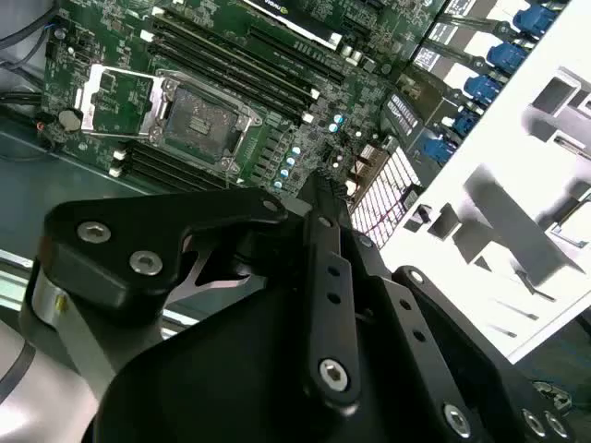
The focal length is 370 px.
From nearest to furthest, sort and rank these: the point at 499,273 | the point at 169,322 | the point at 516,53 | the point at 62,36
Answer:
the point at 516,53
the point at 169,322
the point at 62,36
the point at 499,273

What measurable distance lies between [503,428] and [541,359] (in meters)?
2.139

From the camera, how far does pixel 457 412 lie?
0.066 m

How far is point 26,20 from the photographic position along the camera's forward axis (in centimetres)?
31.9

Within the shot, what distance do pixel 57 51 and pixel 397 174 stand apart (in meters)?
0.312

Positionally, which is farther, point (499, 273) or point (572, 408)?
point (572, 408)

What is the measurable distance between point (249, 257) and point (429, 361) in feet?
0.182

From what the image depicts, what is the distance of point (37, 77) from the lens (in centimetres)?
34.6

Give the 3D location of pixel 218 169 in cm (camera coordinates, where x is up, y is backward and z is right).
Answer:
(5.1, -36.9, -7.6)

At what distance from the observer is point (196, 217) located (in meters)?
0.093

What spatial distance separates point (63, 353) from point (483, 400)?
0.096 m

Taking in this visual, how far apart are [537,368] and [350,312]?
2208 mm

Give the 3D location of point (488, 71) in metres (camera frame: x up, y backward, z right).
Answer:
(0.084, -0.207, 0.111)

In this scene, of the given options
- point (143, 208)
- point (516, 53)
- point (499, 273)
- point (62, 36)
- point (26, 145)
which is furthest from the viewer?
point (499, 273)

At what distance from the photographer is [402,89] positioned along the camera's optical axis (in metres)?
0.261

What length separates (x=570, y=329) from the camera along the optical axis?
164.3 centimetres

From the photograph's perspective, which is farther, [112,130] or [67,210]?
[112,130]

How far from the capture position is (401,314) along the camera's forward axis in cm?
8.8

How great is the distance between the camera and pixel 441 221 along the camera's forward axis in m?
0.385

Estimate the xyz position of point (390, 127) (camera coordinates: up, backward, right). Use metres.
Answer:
(0.082, -0.326, 0.086)

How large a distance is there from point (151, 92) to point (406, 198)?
23.7 cm

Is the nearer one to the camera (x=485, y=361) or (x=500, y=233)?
(x=485, y=361)

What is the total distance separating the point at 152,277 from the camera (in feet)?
0.231
